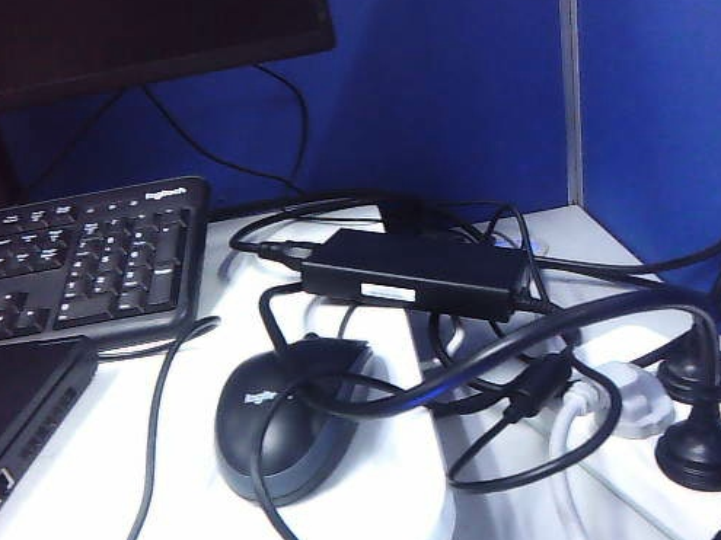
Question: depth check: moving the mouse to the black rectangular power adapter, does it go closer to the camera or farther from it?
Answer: farther

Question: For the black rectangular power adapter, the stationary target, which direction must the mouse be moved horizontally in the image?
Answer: right

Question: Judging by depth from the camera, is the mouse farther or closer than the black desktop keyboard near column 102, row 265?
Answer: closer

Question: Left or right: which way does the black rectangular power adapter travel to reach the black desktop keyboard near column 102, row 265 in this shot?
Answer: left

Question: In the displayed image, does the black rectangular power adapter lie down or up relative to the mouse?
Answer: up

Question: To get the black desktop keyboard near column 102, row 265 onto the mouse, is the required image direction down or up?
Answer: down

